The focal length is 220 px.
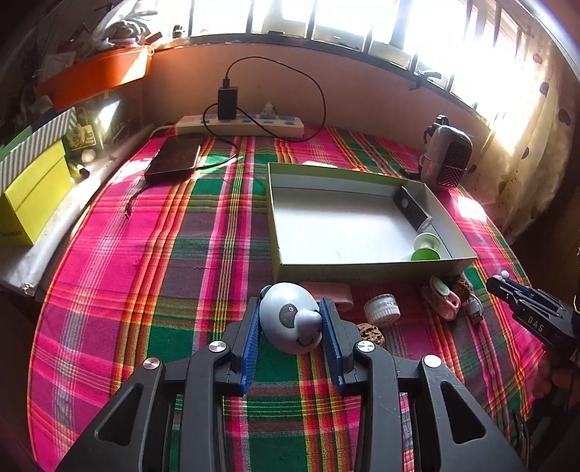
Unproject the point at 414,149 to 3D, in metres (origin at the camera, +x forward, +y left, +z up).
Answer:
(0.543, -0.369, 0.290)

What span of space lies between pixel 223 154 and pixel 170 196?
0.13 m

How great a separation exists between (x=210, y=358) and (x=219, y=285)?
0.371 feet

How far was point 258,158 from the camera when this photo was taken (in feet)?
1.07

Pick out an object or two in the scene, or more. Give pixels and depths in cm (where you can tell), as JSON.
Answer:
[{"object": "open cardboard box", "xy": [366, 267], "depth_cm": 17.0}, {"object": "green-and-white spool", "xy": [426, 247], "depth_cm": 21.2}, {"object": "charger", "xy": [228, 104], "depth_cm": 35.6}, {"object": "dark phone", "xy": [175, 157], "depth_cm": 28.0}, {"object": "orange tray", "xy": [97, 74]}]

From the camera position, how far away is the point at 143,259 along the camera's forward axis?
7.04 inches

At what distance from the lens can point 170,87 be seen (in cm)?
37.4

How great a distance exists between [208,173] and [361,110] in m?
0.43

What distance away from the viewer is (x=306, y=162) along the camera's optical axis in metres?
0.33

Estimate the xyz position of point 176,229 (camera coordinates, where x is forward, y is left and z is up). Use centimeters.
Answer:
(21.0, 11.8, 1.8)

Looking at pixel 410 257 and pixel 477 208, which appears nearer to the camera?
pixel 410 257

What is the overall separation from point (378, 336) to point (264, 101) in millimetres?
524

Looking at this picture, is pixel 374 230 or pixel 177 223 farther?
pixel 374 230

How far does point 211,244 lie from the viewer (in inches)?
7.97

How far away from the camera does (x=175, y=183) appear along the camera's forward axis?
0.847 ft

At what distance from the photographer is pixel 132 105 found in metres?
0.34

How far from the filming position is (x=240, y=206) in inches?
9.55

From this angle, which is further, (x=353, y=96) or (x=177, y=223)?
(x=353, y=96)
